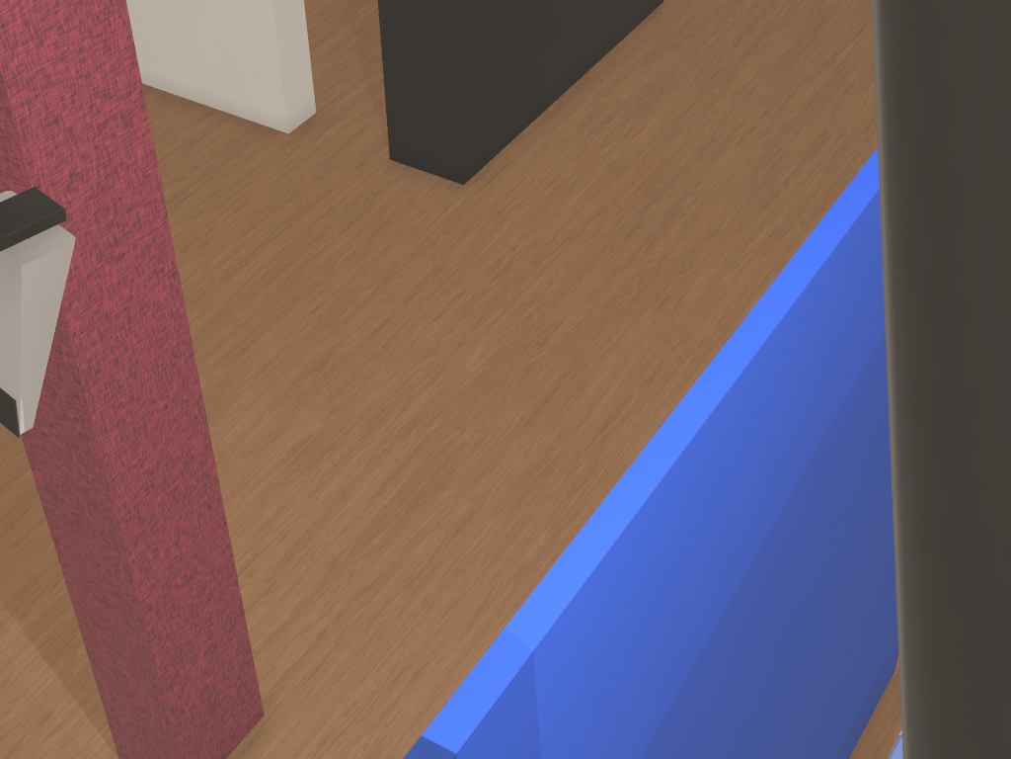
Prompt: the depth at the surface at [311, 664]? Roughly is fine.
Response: 2.1 m.

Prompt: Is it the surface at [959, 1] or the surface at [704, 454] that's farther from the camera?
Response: The surface at [704, 454].

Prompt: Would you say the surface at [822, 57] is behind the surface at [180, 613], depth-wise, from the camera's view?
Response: Yep.

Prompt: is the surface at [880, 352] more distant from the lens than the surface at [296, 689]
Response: Nope.

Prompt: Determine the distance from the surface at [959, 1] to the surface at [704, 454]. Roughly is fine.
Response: 0.7 m.

